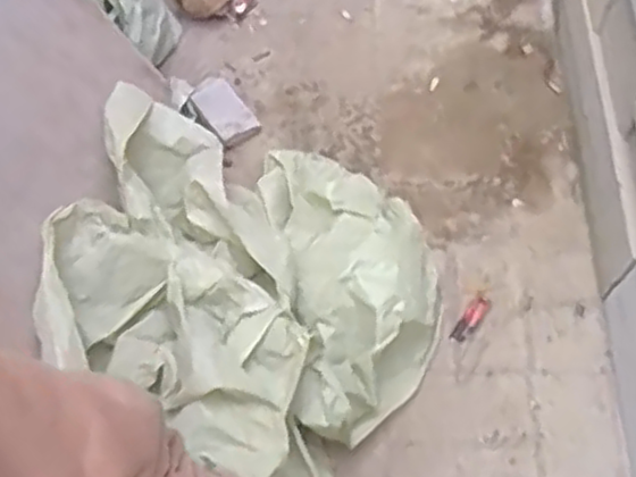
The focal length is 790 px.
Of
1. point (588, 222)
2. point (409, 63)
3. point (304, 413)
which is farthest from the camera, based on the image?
point (409, 63)

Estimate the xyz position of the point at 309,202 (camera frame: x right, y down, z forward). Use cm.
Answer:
(-1.2, -5.2, 115.7)

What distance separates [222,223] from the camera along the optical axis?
1031mm

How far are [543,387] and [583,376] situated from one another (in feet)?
0.200

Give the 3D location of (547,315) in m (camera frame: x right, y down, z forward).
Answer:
(0.337, 0.112, 1.145)

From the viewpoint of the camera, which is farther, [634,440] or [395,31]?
[395,31]

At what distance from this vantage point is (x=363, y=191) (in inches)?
44.05

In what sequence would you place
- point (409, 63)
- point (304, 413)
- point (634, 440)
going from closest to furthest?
point (304, 413) → point (634, 440) → point (409, 63)

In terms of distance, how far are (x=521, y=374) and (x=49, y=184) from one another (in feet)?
2.261

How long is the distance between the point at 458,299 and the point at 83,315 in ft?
1.726

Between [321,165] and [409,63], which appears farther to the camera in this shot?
[409,63]

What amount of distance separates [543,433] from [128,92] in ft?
2.485

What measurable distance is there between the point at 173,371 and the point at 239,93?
58.5 centimetres

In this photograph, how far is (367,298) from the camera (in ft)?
3.434

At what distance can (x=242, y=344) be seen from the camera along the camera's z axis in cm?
93.9

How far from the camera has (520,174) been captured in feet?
4.242

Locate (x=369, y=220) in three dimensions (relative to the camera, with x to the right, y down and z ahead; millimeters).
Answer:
(71, -24, 1087)

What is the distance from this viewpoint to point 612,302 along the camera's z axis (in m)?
1.107

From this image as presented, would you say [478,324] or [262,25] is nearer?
[478,324]

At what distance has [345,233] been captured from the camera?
3.588 ft

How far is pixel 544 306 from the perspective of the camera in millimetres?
1150

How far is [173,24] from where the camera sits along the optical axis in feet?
4.409

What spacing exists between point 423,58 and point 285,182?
36.2 cm
